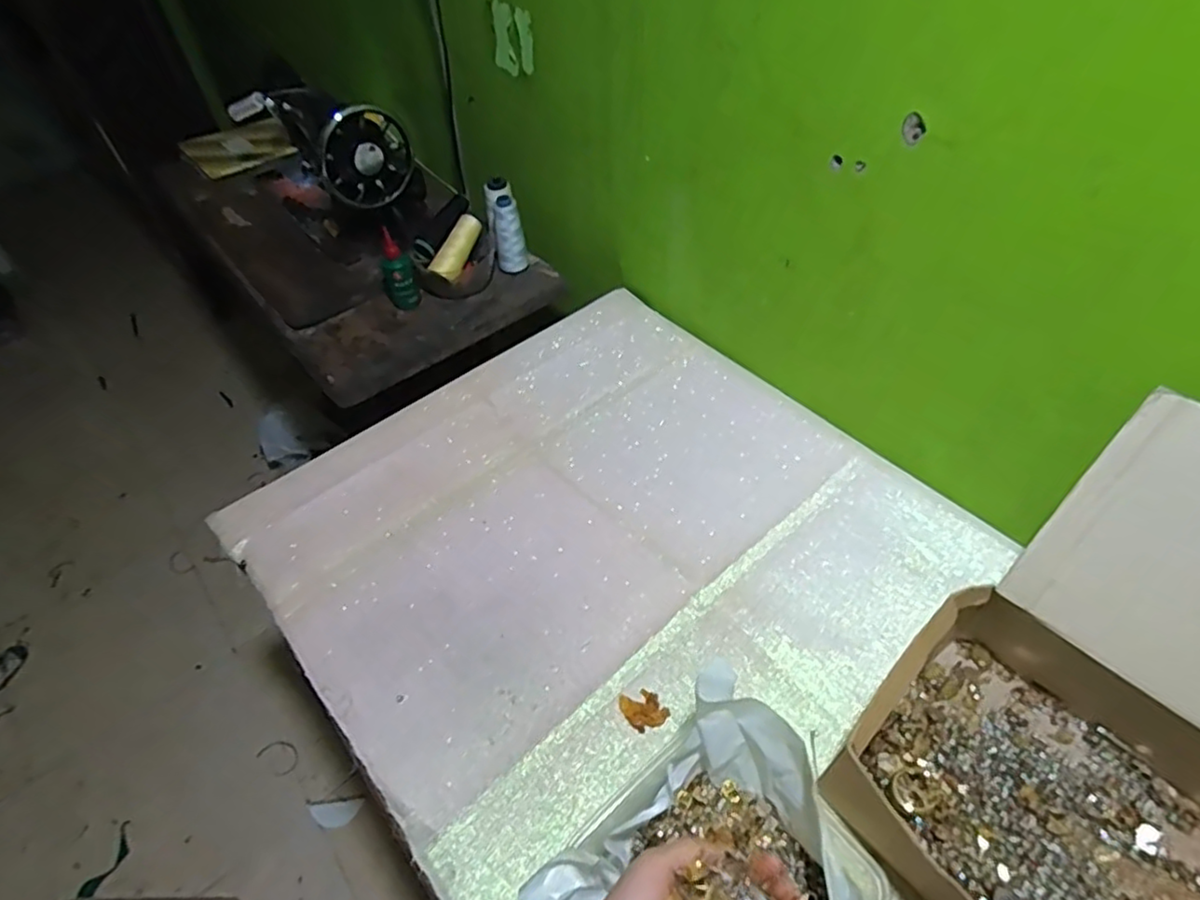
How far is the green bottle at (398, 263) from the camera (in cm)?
92.0
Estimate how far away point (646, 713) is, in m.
0.560
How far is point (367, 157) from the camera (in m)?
0.907
